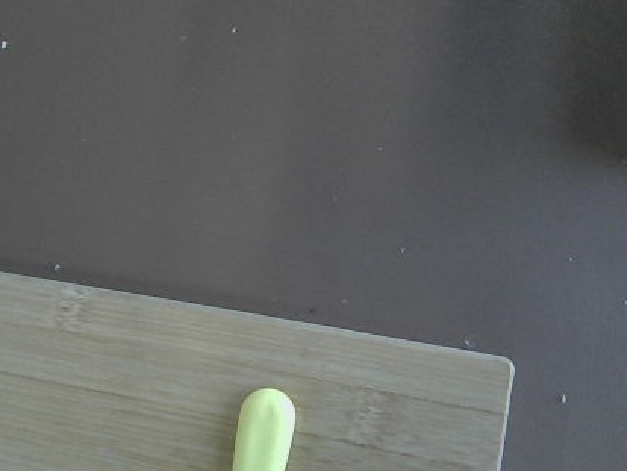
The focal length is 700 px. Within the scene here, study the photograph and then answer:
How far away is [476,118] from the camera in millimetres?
292

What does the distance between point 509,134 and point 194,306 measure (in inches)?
5.87

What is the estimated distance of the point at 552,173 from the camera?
0.932ft

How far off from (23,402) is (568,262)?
0.237 m

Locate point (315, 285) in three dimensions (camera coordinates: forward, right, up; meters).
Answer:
(0.300, 0.001, -0.021)

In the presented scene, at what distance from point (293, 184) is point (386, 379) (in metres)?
0.093

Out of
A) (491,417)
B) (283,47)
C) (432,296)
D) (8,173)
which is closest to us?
(491,417)

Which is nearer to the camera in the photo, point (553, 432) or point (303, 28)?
point (553, 432)

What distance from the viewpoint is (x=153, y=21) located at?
0.323 m

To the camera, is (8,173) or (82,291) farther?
(8,173)

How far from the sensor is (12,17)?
337 mm

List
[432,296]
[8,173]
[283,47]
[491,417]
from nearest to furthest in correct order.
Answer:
1. [491,417]
2. [432,296]
3. [283,47]
4. [8,173]

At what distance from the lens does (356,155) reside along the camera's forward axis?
0.300m

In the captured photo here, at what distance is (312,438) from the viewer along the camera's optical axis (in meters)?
0.278

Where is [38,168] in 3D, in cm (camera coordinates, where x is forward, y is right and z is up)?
(32.9, -12.8, 3.1)

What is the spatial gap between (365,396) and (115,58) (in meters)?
0.189

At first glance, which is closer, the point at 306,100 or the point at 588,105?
the point at 588,105

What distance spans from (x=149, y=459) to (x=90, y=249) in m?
0.098

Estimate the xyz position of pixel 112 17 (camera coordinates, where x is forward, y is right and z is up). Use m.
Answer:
(0.327, -0.093, 0.101)

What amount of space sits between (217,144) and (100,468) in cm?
14.7

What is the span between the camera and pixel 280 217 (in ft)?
1.000

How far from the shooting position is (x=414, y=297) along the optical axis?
29.1cm

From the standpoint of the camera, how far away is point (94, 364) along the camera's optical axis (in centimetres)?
29.8
